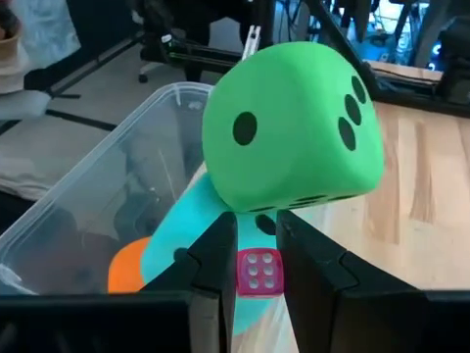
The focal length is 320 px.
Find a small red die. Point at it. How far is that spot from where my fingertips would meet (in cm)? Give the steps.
Where the fingertips would meet: pixel (262, 229), depth ≈ 10.9 cm
Small red die: pixel (258, 261), depth ≈ 9.5 cm
Forward = object depth - fingertip depth = 9.5 - 10.9 = -1.4 cm
Right of the fingertips ≈ -0.2 cm
Down from the fingertips ≈ 0.7 cm
Distance = sqrt(forward^2 + right^2 + down^2) = sqrt((-1.4)^2 + (-0.2)^2 + 0.7^2) = 1.6 cm
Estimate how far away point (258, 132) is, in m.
0.157
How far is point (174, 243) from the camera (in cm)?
18.2
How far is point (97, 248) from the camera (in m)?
0.274
